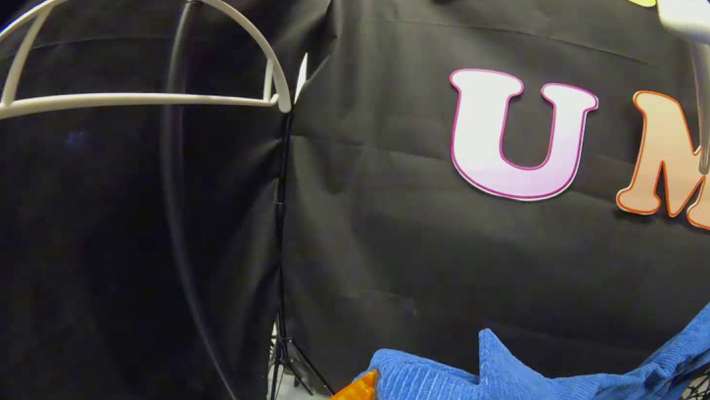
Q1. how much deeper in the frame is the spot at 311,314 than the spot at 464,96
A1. Just about 0.208 m.

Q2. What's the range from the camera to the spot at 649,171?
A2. About 0.407 m from the camera.

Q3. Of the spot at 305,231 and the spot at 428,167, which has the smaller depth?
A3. That's the spot at 428,167.

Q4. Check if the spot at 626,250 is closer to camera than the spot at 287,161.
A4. Yes.

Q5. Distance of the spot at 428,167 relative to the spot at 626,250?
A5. I'd say 0.468 m.

